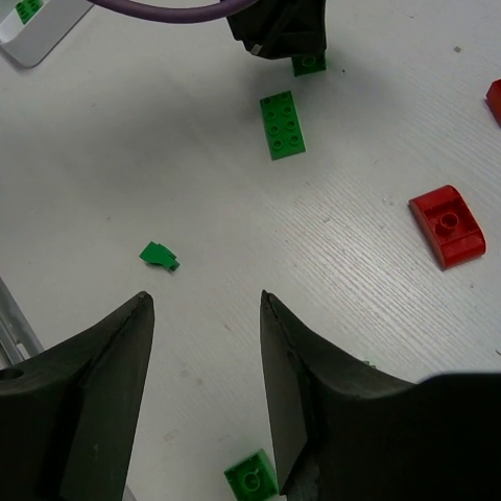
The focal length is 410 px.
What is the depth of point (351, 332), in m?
0.334
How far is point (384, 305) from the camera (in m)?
0.332
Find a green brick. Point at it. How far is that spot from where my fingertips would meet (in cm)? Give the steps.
Where the fingertips would meet: at (206, 302), depth ≈ 14.9 cm
Green brick: at (282, 130), depth ≈ 38.7 cm
Ahead = object depth − fingertip depth = 38.7 − 14.9 = 23.8 cm
Right of the fingertips ≈ 6.2 cm
Down from the fingertips ≈ -13.6 cm
Distance = √(ahead² + right² + down²) = √(23.8² + 6.2² + (-13.6)²) = 28.1 cm
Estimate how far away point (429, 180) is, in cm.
34.6
